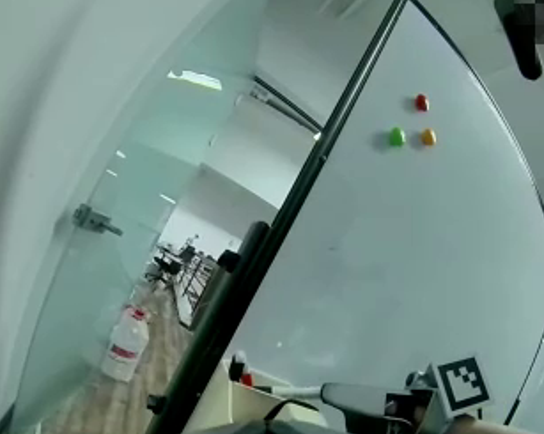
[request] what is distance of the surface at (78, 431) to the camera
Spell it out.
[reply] thirty-three inches
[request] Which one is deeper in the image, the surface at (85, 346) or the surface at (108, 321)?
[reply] the surface at (108, 321)
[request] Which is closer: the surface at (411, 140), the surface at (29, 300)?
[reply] the surface at (411, 140)
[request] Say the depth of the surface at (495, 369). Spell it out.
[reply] twenty-one inches
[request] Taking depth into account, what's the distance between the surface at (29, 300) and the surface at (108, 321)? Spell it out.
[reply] thirty-one inches
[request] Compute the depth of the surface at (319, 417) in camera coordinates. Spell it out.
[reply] nine inches
